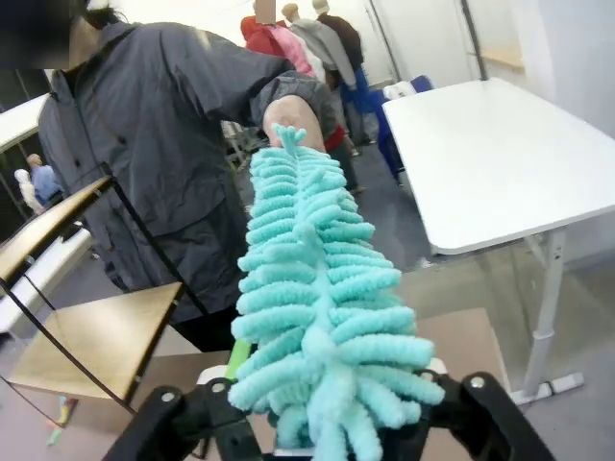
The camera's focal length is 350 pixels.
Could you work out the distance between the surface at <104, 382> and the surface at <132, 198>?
about 338 mm
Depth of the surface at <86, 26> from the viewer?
about 463 mm
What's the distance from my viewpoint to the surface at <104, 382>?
about 347 mm
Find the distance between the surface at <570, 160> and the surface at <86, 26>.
about 1078 mm
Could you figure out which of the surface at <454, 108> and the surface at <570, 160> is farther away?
the surface at <454, 108>
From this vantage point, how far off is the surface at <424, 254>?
about 1789 mm
